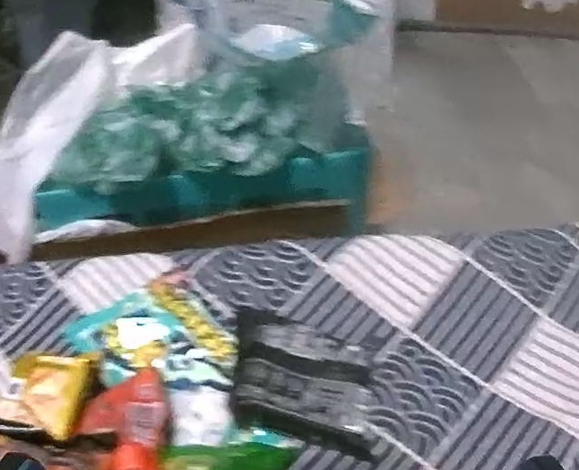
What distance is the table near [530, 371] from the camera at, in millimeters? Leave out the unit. 350
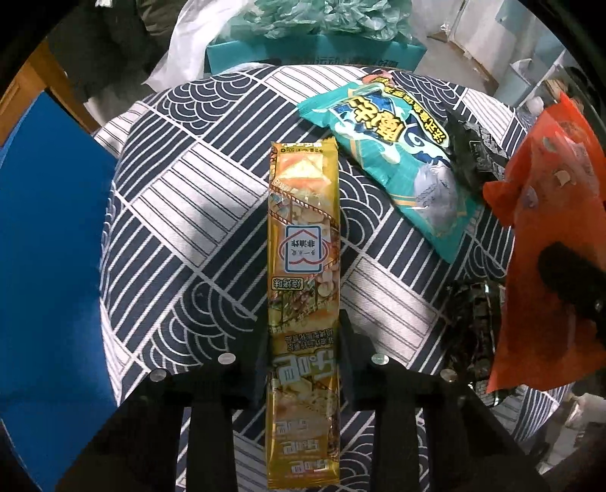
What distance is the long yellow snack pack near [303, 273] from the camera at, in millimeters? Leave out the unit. 103
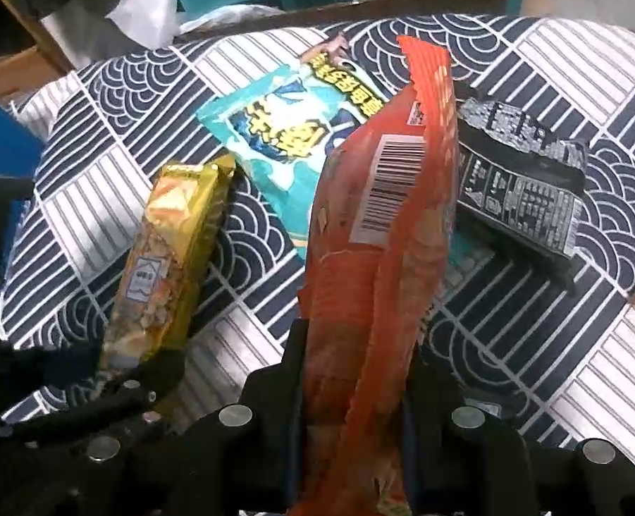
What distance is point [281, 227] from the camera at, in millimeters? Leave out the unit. 239
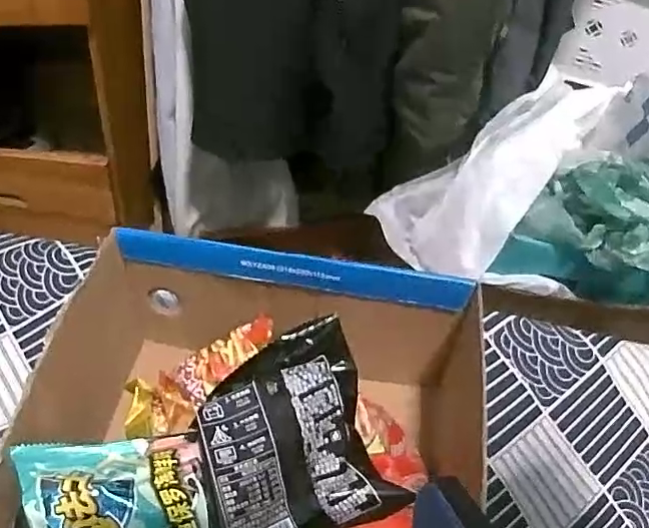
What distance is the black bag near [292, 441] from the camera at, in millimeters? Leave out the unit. 256
